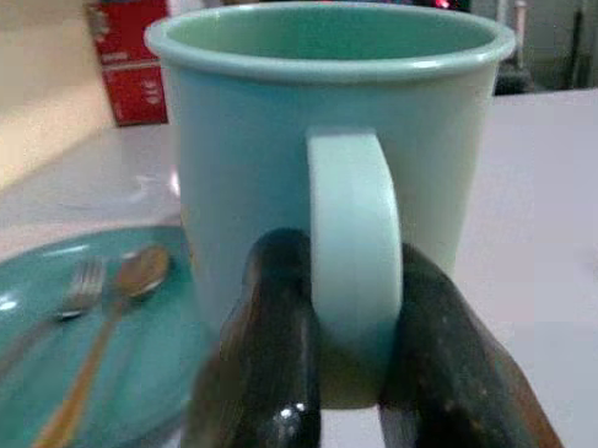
[request] Next: the spot at pixel column 318, row 154 or the spot at pixel column 111, row 286, which is closer to the camera?
[reply] The spot at pixel column 318, row 154, it seems.
[request] What's the distance to the spot at pixel column 258, row 216 from the camera position?
[reply] 4.1in, roughly.
[request] Assess if the spot at pixel column 193, row 17 is at a larger distance from the camera than the spot at pixel column 425, row 265. (yes/no)
[reply] Yes.
